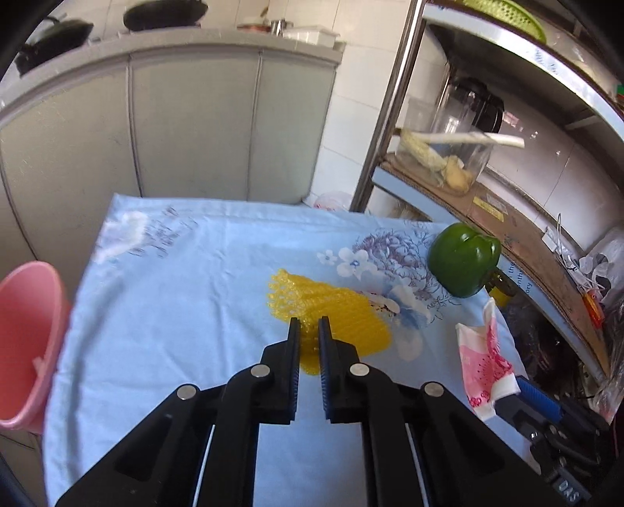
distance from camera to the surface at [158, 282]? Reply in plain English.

The surface at [158, 282] sits about 7.9 inches away.

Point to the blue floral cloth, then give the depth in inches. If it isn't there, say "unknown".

[187, 296], 7.9 inches

